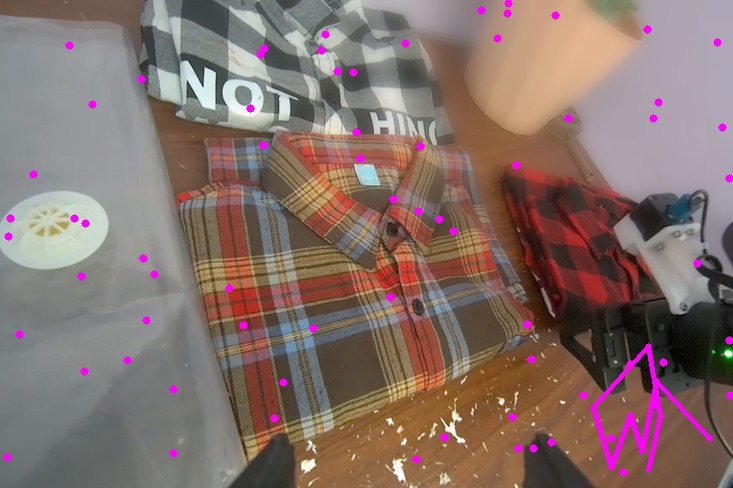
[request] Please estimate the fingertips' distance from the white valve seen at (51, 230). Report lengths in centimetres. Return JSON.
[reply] {"result_cm": 27.5}
